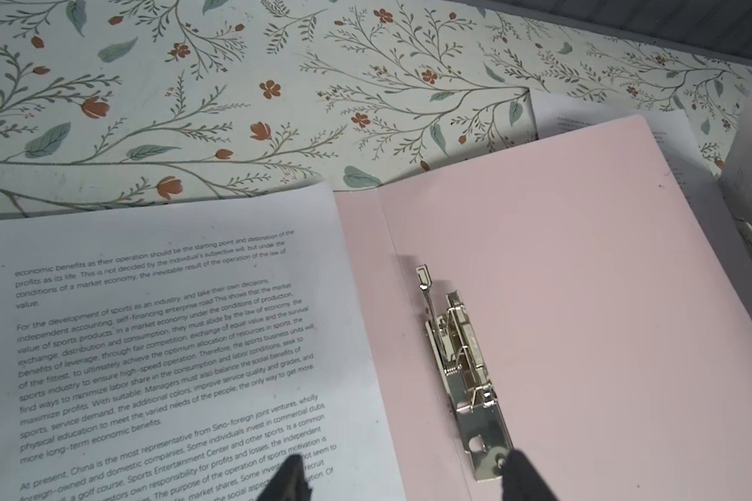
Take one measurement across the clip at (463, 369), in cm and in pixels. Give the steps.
True span ≈ 2.8 cm
Edges: (442, 377), (485, 363)
Span in pixels = √((485 − 442)² + (377 − 363)²) = 45 px
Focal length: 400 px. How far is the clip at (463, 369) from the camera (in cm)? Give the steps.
Distance from the camera = focal length × true span / span in pixels = 400 × 2.8 / 45 = 24.9 cm
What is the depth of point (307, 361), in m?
0.244
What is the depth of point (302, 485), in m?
0.088
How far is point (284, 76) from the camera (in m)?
0.328
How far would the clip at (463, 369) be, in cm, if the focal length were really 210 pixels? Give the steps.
Distance from the camera = focal length × true span / span in pixels = 210 × 2.8 / 45 = 13.1 cm
